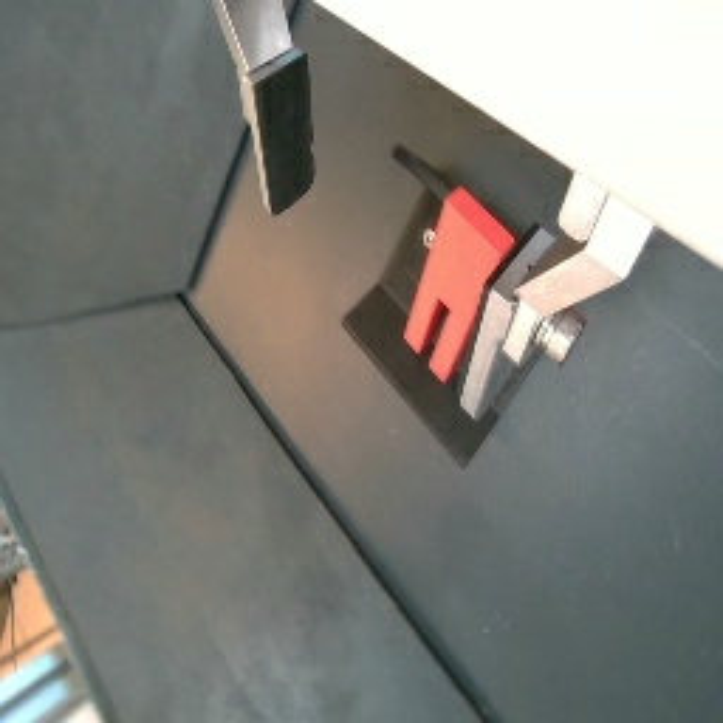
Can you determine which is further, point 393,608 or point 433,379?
point 393,608

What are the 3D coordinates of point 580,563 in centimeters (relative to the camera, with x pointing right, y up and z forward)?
(15.7, -10.5, 30.2)

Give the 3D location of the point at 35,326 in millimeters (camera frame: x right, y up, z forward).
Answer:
(-327, 27, 449)

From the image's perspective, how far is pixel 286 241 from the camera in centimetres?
39.5

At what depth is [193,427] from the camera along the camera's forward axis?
0.41m

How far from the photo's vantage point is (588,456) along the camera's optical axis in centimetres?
29.3

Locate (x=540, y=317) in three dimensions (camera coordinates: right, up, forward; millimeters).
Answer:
(45, 8, 106)

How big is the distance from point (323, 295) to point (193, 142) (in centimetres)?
16.0

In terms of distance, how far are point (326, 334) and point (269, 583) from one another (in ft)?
0.54

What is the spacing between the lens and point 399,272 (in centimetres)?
33.8

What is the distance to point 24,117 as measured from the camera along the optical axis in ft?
1.22

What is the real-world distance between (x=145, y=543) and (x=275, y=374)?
156mm

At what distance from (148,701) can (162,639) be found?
0.108 ft

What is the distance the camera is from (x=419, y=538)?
359mm

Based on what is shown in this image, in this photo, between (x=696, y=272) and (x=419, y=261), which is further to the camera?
(x=419, y=261)

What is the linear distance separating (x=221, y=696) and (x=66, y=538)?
0.17 metres

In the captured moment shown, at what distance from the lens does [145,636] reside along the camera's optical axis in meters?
0.35

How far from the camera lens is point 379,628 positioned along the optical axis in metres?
0.36

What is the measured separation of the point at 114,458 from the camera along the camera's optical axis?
40.0cm

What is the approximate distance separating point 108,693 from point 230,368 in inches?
8.89

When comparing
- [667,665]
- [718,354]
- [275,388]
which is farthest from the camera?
[275,388]

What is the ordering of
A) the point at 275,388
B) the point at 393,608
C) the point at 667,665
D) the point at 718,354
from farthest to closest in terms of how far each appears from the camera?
1. the point at 275,388
2. the point at 393,608
3. the point at 667,665
4. the point at 718,354
